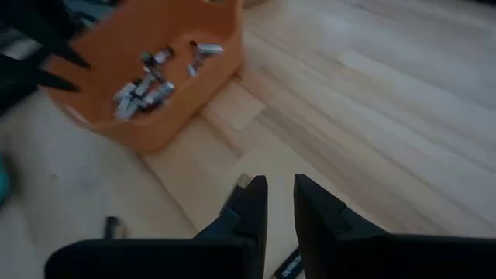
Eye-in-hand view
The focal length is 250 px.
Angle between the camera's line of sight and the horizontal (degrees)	57
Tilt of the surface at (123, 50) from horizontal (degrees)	87
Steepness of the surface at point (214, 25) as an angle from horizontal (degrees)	81
